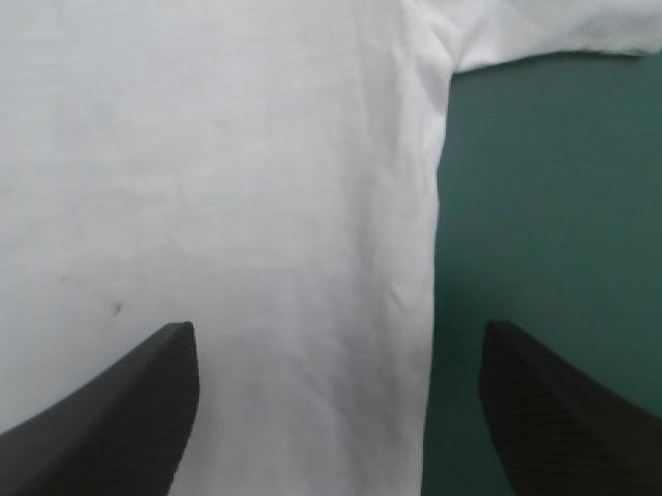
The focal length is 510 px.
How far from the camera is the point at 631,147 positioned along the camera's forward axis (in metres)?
0.146

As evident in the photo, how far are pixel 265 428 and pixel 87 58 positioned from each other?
0.380 feet

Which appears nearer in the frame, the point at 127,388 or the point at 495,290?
the point at 127,388

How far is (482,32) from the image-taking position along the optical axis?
14.1 cm

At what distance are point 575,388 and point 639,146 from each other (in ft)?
0.291

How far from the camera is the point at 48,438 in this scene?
73 millimetres

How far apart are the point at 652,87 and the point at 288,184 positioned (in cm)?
10.5

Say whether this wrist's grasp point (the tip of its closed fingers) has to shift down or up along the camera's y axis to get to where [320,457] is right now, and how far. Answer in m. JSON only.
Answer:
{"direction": "down", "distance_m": 0.036}

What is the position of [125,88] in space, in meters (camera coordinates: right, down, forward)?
(-0.057, -0.038, 0.143)

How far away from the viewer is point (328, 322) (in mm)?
148

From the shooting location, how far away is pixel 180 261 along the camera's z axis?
0.147 meters

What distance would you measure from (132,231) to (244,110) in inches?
1.85

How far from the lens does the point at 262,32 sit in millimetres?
144

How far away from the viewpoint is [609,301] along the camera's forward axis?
0.149 metres

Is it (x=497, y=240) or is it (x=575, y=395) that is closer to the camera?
(x=575, y=395)

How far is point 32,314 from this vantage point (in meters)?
0.147

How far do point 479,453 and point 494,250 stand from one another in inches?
2.33

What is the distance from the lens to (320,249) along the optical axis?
0.147 metres

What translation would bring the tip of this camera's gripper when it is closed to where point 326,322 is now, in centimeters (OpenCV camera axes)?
(-0.2, -0.3, 2.6)

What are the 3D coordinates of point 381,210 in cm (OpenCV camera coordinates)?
(1.5, -0.4, 14.6)

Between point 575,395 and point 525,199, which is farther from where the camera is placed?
point 525,199

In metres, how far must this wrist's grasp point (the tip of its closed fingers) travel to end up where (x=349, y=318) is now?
0.025

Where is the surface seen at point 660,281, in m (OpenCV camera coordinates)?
(0.094, 0.016, 0.147)

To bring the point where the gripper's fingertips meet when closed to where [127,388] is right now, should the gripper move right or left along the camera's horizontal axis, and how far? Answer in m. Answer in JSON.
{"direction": "left", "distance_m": 0.036}

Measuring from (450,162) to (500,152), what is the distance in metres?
0.014
